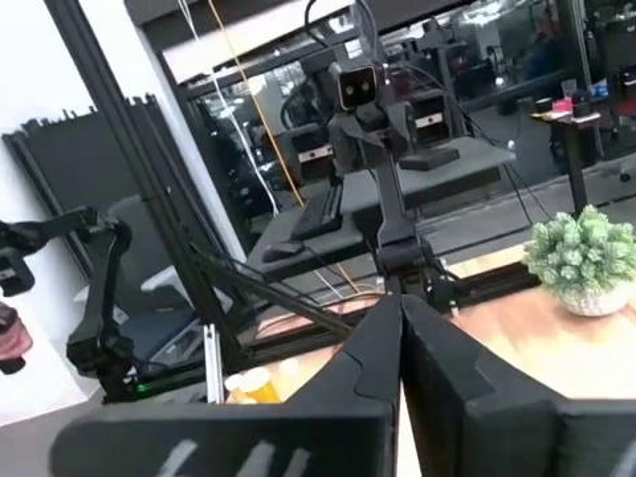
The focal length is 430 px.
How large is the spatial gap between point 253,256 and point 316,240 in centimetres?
18.4

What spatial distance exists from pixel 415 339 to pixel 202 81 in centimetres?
394.0

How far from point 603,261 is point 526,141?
10.850 feet

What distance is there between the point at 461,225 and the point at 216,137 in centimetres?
220.6

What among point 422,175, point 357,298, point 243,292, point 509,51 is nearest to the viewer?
point 243,292

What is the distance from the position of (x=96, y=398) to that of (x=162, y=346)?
142.0 cm

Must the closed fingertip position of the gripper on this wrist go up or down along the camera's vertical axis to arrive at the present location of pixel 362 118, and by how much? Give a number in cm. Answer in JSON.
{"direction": "up", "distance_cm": 14.8}

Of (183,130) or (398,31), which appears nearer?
(398,31)

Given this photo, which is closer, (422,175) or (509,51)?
(422,175)

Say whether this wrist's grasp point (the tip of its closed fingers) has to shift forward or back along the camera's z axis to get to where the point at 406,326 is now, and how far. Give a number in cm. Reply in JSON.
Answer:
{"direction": "back", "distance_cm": 2.2}

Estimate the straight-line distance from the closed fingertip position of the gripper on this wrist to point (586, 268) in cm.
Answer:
52.3

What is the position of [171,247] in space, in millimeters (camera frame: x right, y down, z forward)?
(-241, 14, 741)

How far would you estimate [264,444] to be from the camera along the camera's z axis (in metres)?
0.036

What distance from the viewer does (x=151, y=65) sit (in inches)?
139.43

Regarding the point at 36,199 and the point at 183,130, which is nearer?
the point at 36,199

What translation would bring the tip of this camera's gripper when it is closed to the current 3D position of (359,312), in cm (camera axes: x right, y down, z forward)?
(5.8, 12.0, 69.8)

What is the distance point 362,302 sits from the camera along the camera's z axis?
2.835 ft

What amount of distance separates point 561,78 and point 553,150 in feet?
1.862

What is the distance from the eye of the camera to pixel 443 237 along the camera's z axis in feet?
10.619

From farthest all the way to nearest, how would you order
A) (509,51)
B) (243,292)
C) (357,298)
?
(509,51), (357,298), (243,292)

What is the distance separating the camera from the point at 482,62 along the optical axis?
3.324 metres

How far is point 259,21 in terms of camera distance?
11.077ft

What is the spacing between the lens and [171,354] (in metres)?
1.981

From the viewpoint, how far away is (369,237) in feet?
3.592

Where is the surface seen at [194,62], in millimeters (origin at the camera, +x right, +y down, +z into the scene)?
(-984, -1409, 3546)

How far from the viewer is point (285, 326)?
35.08 inches

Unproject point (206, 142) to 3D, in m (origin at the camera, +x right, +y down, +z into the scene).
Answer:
(-0.942, -0.819, 3.769)
